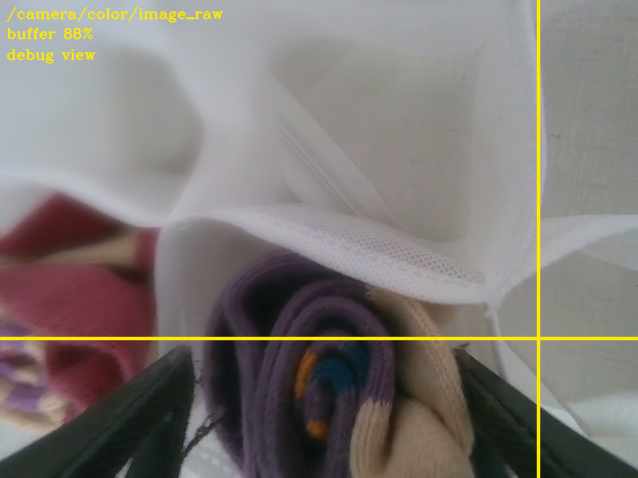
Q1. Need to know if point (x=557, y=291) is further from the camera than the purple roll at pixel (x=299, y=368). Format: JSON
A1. {"result": true}

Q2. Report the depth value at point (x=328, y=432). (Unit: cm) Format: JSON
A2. {"result_cm": 7.8}

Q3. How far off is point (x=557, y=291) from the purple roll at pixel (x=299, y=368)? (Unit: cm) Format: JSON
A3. {"result_cm": 11.6}

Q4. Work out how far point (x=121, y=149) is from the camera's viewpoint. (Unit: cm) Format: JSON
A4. {"result_cm": 19.9}

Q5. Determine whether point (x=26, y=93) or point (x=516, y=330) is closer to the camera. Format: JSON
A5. {"result": "point (x=516, y=330)"}

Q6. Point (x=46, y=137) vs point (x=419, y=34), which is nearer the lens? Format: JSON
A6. {"result": "point (x=419, y=34)"}

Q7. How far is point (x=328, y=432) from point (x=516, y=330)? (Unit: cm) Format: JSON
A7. {"result_cm": 11.0}

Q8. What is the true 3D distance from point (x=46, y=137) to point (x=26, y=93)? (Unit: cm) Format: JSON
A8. {"result_cm": 2.3}

